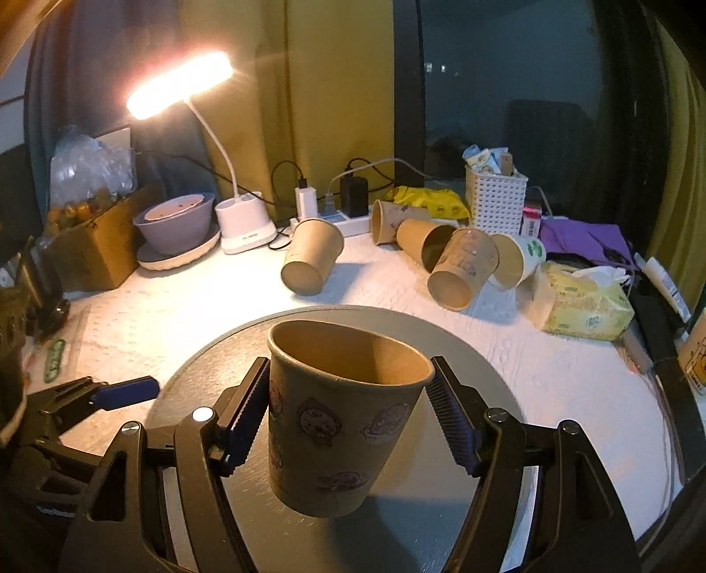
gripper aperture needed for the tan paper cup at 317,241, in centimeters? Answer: 5.8
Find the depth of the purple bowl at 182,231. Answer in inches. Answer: 15.3
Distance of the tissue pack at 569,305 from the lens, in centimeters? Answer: 21.1
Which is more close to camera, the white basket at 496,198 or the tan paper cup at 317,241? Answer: tan paper cup
